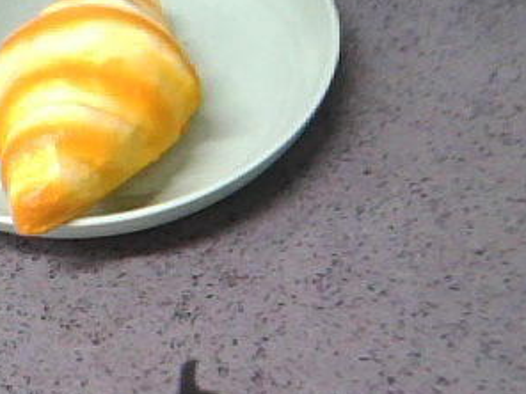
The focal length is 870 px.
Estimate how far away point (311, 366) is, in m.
0.282
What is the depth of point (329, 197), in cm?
32.6
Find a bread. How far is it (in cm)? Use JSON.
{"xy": [93, 87], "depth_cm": 29.9}
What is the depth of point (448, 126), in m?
0.340
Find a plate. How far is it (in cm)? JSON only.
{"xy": [251, 9], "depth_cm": 38.8}
